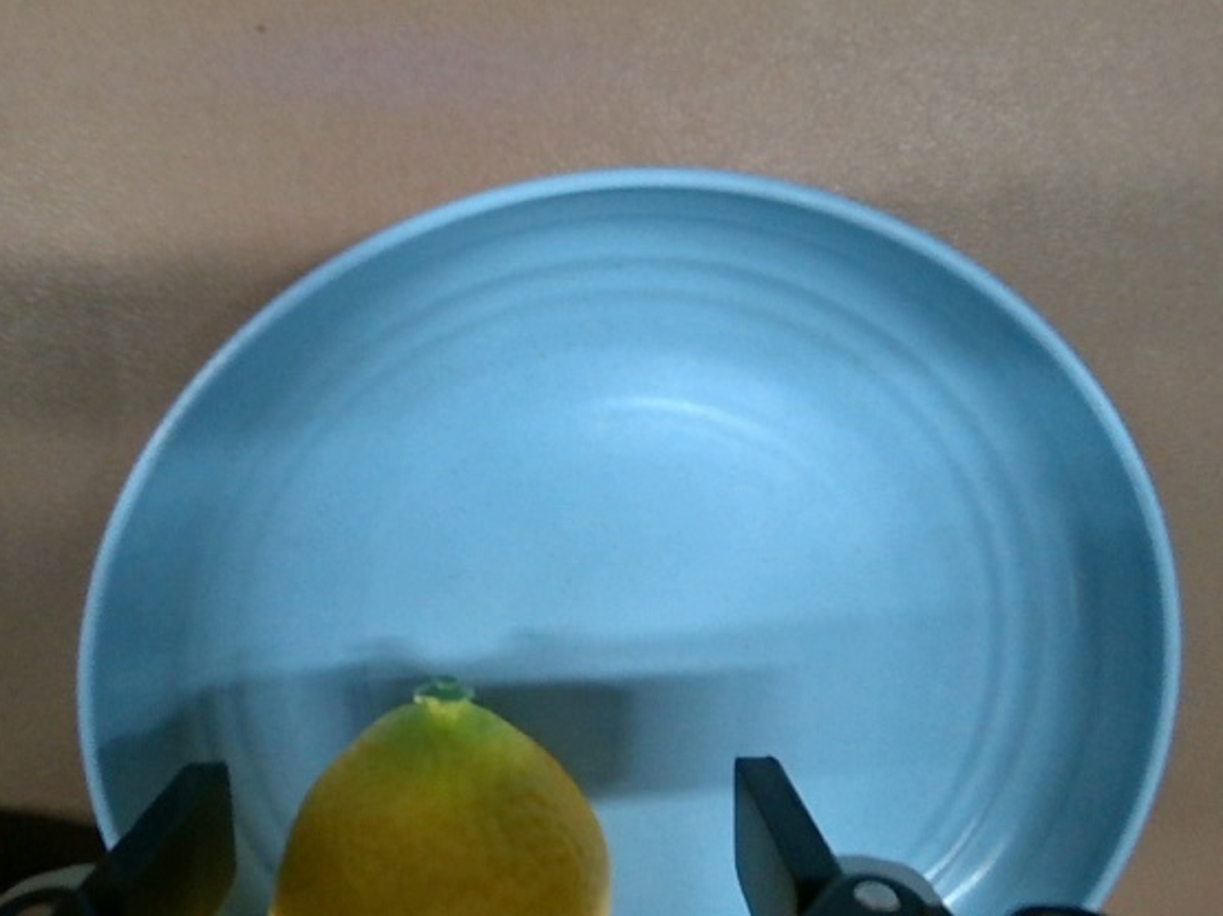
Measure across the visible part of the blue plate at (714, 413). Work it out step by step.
True span ≈ 18.5 cm
Edge pixels: (91, 579), (1175, 579)
Span in the image = 1175 - 91 = 1084 px
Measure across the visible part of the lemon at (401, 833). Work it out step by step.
True span ≈ 5.0 cm
Edge pixels: (292, 833), (601, 833)
Span in the image = 601 - 292 = 309 px
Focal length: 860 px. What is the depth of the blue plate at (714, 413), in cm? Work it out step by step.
Depth = focal length * true span / span in the image = 860 * 18.5 / 1084 = 14.7 cm
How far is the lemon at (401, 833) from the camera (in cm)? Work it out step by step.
Depth = focal length * true span / span in the image = 860 * 5.0 / 309 = 13.9 cm
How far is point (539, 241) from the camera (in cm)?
14.4
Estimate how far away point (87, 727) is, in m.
0.148
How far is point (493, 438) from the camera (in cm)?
16.1
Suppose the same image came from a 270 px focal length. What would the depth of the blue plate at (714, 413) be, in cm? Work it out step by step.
Depth = focal length * true span / span in the image = 270 * 18.5 / 1084 = 4.6 cm
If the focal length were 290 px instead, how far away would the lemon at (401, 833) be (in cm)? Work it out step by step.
Depth = focal length * true span / span in the image = 290 * 5.0 / 309 = 4.7 cm
